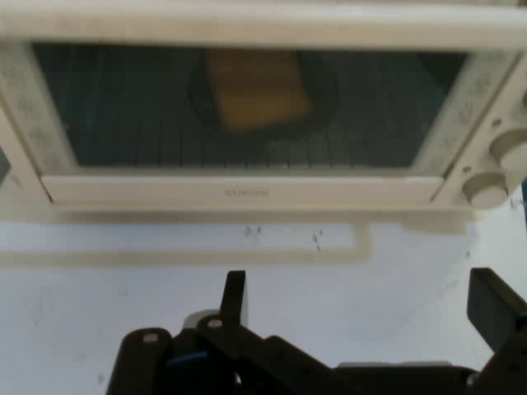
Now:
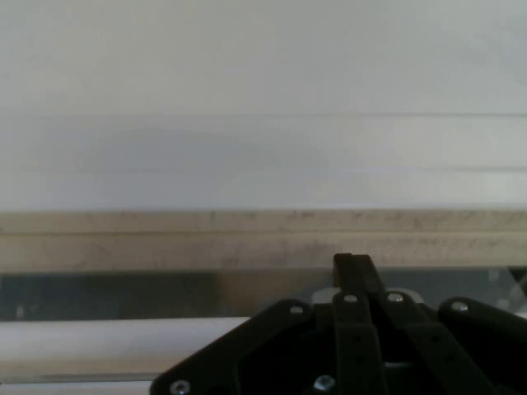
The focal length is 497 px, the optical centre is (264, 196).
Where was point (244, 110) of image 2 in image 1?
out of view
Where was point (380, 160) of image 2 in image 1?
out of view
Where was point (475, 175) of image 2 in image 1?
out of view
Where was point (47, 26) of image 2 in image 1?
out of view
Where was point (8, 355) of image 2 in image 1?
[90, 13]
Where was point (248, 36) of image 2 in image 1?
out of view
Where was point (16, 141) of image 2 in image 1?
out of view
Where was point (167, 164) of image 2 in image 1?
out of view
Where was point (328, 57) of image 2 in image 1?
out of view
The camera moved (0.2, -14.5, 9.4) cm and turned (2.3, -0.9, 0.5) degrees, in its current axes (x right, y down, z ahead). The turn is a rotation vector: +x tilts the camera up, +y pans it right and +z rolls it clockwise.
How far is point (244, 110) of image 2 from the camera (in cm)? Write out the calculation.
In image 1: out of view, so can't triangulate
Depth ≈ 24.9 cm
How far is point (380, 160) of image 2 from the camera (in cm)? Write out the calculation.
In image 1: out of view, so can't triangulate
Depth ≈ 23.2 cm
